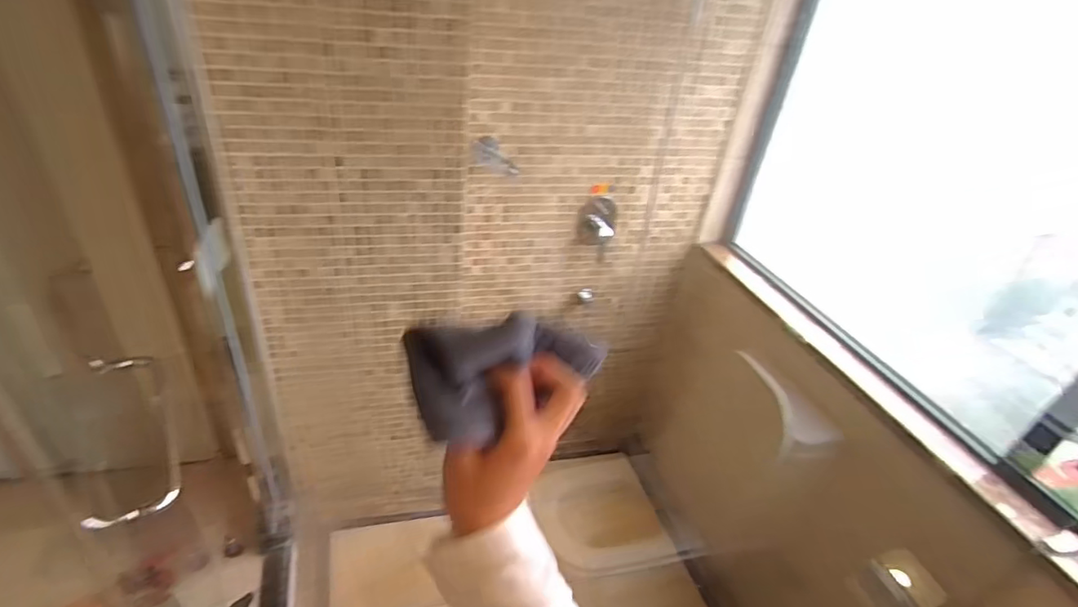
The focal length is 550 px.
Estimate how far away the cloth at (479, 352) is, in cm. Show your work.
Opposite edges: (409, 383), (605, 358)
Real size ≈ 12.9 cm
Apparent size = √((605 - 409)² + (383 - 358)²) = 198 px
Depth = focal length · real size / apparent size = 550 · 12.9 / 198 = 35.8 cm
